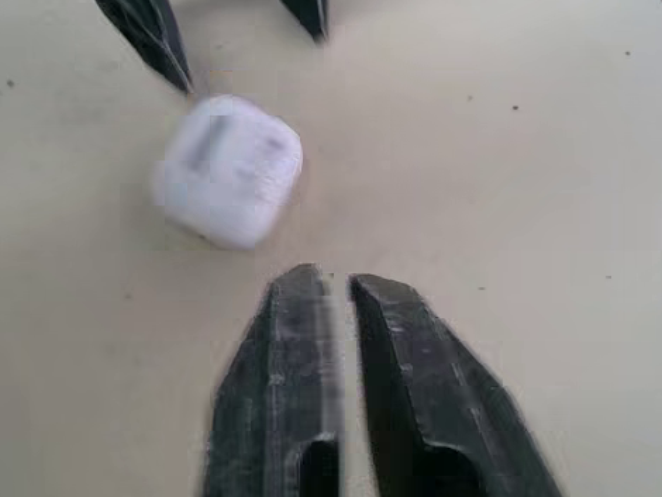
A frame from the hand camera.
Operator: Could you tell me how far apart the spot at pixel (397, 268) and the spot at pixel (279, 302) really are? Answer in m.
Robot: 0.119 metres
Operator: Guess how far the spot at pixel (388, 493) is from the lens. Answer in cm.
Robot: 7.3 centimetres
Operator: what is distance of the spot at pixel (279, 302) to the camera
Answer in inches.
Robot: 3.2 inches
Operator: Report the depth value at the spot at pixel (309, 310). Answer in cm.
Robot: 7.9 centimetres
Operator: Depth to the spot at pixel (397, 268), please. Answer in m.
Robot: 0.196 metres
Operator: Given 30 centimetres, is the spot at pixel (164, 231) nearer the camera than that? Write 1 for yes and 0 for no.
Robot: 1
